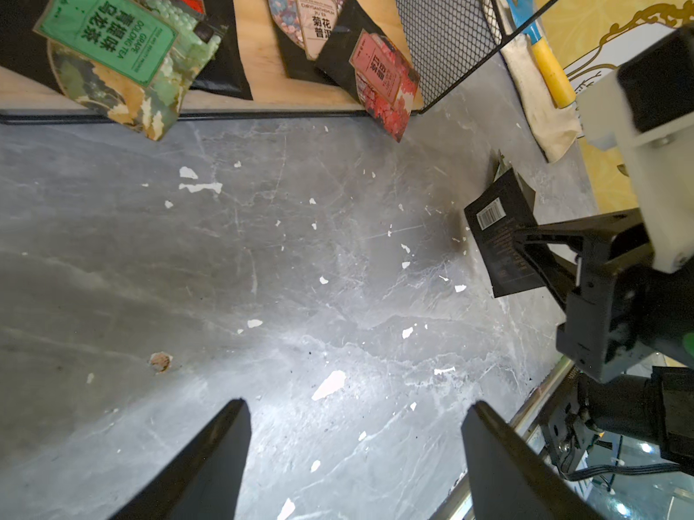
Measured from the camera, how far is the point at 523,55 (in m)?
0.408

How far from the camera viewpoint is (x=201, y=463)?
69mm

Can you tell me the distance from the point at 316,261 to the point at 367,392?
0.099 m

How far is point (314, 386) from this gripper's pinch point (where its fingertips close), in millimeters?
110

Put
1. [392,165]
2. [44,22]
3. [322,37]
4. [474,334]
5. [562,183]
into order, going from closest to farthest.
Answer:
1. [44,22]
2. [322,37]
3. [392,165]
4. [474,334]
5. [562,183]

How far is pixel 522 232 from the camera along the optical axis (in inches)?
8.02

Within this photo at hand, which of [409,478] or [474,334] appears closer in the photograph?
[409,478]

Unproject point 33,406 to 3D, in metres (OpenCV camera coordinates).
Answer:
(-0.140, 0.061, 0.134)

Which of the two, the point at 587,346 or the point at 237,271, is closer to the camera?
the point at 587,346

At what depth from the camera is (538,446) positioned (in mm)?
308

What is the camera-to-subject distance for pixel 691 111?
100 mm

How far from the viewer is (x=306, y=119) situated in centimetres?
22.4

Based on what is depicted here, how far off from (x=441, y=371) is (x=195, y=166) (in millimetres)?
243

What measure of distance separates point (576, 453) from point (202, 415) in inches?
15.43

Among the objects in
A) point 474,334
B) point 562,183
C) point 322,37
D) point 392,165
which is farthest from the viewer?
point 562,183

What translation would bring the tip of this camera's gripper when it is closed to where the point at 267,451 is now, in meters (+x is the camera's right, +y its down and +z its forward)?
(-0.050, 0.060, 0.083)

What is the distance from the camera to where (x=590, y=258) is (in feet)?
0.476

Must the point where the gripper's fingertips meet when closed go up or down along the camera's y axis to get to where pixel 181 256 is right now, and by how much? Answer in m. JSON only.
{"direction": "up", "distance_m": 0.050}

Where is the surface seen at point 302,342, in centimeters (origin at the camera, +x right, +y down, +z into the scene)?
(-3.0, 5.2, 19.9)

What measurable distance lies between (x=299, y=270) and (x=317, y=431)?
3.99 inches

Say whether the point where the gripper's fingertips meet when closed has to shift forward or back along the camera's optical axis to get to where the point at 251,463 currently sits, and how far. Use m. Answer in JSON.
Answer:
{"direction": "forward", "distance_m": 0.078}

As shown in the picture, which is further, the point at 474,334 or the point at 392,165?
the point at 474,334

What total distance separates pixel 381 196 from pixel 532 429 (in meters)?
0.282

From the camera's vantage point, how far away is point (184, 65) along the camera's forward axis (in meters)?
0.156

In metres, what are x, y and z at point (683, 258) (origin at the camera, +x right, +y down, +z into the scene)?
(0.150, -0.001, 0.126)

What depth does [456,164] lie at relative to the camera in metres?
0.309

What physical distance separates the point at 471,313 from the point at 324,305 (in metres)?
0.161
